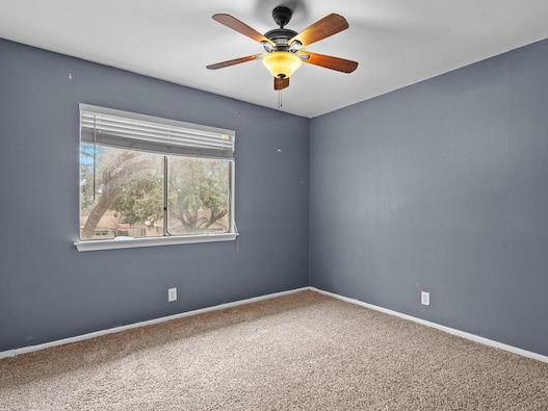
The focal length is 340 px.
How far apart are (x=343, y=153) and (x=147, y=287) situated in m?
2.62

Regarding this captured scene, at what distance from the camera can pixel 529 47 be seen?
2.50 meters

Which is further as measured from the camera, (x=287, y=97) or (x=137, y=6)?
(x=287, y=97)

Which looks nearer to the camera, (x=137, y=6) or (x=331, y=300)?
(x=137, y=6)

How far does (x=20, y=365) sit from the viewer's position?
240 cm

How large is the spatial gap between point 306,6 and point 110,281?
8.77 feet

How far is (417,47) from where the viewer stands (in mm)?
2554

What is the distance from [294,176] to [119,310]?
2498 mm

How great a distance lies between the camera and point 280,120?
4.23m

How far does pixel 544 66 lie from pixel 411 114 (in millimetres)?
1103

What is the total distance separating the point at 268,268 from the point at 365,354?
1770 mm

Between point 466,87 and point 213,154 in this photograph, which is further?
point 213,154

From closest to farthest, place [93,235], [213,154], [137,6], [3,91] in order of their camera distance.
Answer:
1. [137,6]
2. [3,91]
3. [93,235]
4. [213,154]

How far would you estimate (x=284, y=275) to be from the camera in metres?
4.25

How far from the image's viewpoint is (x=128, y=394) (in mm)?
2024

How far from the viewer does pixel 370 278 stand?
12.2 ft

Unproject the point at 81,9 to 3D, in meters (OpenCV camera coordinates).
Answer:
(-1.21, -1.23, 2.15)

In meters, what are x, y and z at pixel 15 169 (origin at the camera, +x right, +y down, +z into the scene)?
(-1.95, -0.27, 2.59)

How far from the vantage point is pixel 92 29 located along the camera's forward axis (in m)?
2.39

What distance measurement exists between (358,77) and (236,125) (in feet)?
4.67

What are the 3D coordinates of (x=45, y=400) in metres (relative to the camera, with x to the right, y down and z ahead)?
(-1.33, 1.13, 1.98)

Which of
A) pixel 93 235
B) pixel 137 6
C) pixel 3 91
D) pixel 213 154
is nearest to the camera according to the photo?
pixel 137 6

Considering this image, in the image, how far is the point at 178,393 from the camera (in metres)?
2.02
